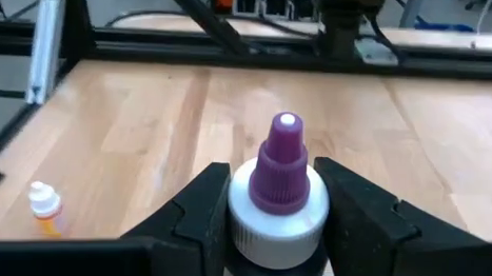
(1) Along whichever side is longest, how long is the purple-tipped bottle at (x=278, y=179)?
A. 3.5 centimeters
B. 2.4 centimeters
Solution: B. 2.4 centimeters
(2) Planning a pinch grasp on the purple-tipped bottle at (x=278, y=179): how wide is it?
Solution: 1.2 centimeters.
